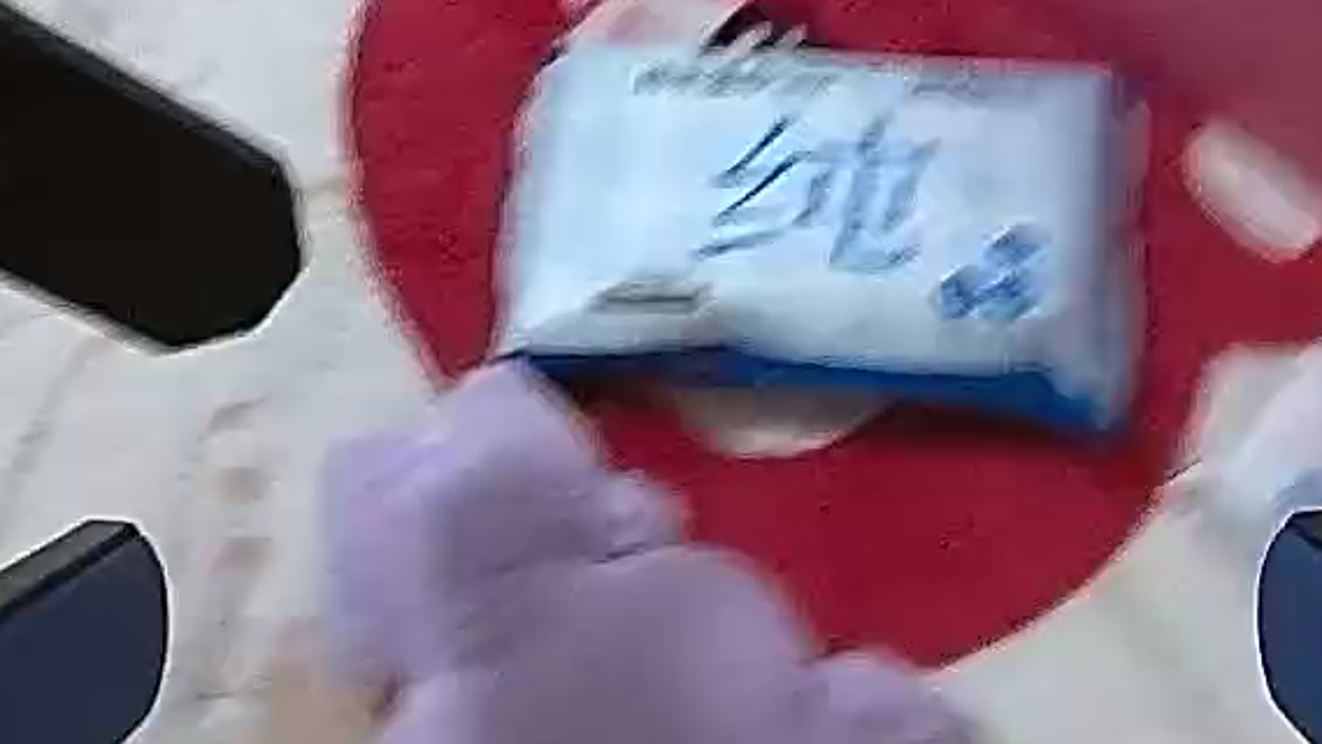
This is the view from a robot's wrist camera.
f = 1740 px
- If the blue-and-white tissue pack were pushed a little toward the left edge of the frame, would it get farther from the centre?
(a) yes (b) no
- b
- To put the blue-and-white tissue pack at the image centre by sliding the object itself, should it move right or left?
(a) right (b) left
- b
